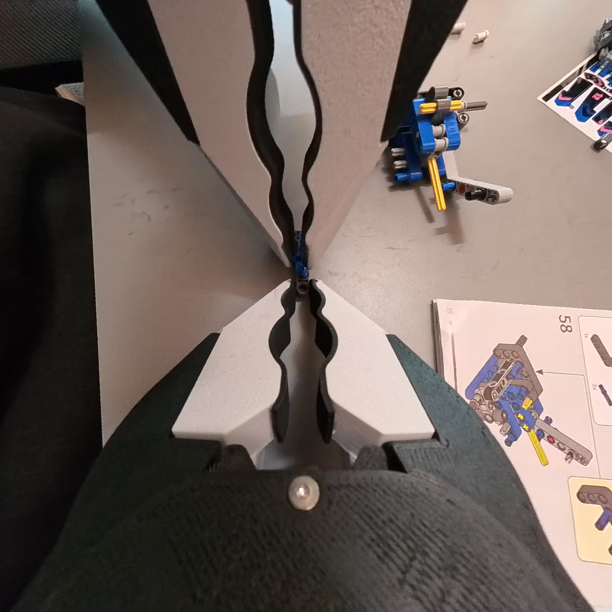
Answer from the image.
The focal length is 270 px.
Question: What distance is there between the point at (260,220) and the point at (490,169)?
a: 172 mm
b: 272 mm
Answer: a

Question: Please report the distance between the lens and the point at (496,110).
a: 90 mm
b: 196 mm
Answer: b

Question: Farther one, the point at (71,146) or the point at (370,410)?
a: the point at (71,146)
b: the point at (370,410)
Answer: a

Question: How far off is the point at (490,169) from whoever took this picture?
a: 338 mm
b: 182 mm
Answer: b

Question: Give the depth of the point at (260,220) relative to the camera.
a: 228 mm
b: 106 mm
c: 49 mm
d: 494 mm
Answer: b

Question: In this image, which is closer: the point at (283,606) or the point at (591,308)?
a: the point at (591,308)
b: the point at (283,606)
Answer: b

